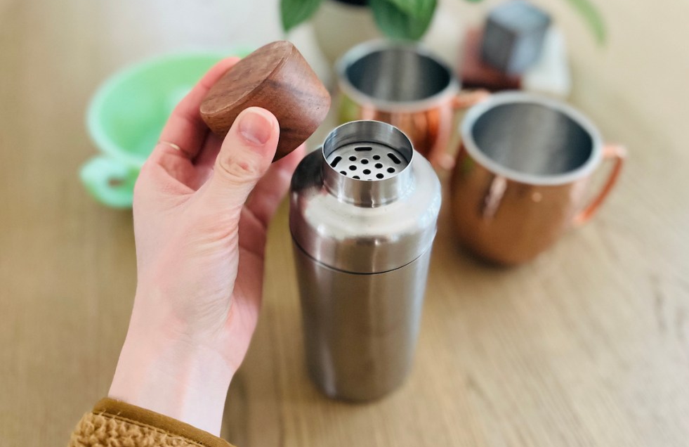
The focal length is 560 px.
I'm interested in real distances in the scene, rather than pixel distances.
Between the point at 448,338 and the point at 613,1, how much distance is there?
80cm

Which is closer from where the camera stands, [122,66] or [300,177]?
[300,177]

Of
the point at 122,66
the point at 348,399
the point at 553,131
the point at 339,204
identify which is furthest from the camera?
the point at 122,66

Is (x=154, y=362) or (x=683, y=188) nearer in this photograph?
(x=154, y=362)

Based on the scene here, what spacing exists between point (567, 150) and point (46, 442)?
1.95 feet

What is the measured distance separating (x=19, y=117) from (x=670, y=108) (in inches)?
36.7

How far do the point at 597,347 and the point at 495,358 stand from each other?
11 centimetres

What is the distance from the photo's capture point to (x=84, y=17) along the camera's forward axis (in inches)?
39.0

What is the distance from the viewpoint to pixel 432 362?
0.57m

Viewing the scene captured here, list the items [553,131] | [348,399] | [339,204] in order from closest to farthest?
[339,204] → [348,399] → [553,131]

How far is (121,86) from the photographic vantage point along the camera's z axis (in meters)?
0.71

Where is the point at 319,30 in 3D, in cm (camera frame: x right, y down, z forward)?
(-3, -27, 79)

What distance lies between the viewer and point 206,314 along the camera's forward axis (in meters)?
0.45

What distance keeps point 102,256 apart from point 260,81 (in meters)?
0.37

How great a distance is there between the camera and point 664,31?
957 mm

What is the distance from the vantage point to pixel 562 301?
615mm

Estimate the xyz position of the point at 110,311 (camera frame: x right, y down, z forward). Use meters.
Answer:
(-0.25, 0.09, 0.59)

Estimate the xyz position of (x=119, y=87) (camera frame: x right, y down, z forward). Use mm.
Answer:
(-281, -170, 703)

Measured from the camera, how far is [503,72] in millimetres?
822

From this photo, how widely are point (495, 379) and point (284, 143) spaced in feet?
1.04

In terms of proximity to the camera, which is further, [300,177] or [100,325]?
[100,325]

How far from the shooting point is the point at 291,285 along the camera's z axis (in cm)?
63

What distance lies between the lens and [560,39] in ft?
2.99
